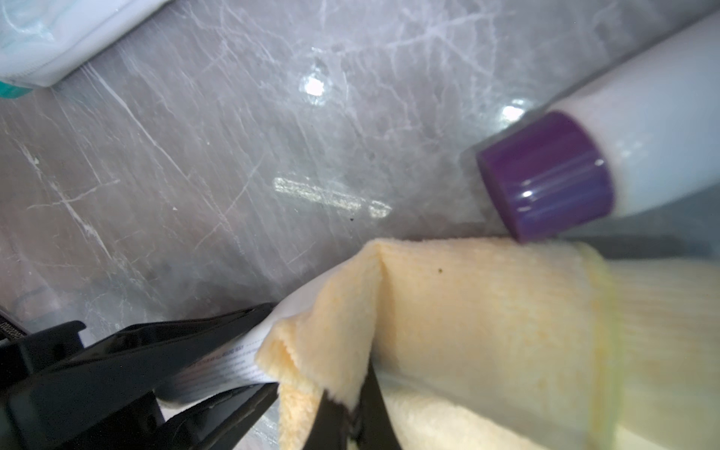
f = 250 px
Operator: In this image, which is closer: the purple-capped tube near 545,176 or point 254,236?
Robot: the purple-capped tube near 545,176
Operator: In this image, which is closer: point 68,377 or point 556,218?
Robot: point 556,218
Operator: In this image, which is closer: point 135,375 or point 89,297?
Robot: point 135,375
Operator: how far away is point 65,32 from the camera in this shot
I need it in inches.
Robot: around 4.5 inches
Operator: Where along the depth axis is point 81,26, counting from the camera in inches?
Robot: around 4.4 inches
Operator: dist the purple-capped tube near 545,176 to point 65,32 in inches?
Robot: around 7.7 inches
